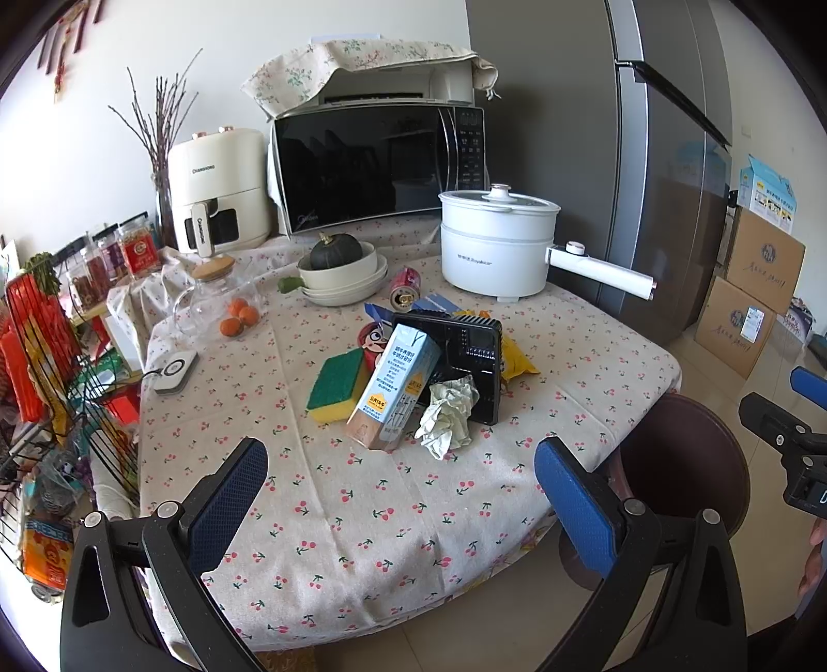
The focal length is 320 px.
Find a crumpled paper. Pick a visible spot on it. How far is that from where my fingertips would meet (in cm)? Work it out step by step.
Where the fingertips would meet: at (403, 431), depth ~ 13.1 cm
Crumpled paper: at (449, 413), depth ~ 28.6 cm
Forward = object depth - fingertip depth = 28.6 - 13.1 = 15.5 cm
Right of the fingertips ~ 4.2 cm
Down from the fingertips ~ 2.5 cm
Distance = sqrt(forward**2 + right**2 + down**2) = sqrt(15.5**2 + 4.2**2 + 2.5**2) = 16.3 cm
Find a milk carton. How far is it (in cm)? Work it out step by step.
Pixel: (395, 385)
Opposite edges: (365, 446), (423, 331)
Span in pixels = sqrt((423 - 365)**2 + (446 - 331)**2) = 129 px
Physical span ~ 11.8 cm
Depth = focal length * physical span / span in pixels = 320 * 11.8 / 129 = 29.3 cm
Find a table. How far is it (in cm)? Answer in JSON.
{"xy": [413, 517], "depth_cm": 24.9}
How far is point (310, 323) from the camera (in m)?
0.52
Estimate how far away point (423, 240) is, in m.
0.73
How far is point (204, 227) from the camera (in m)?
0.50
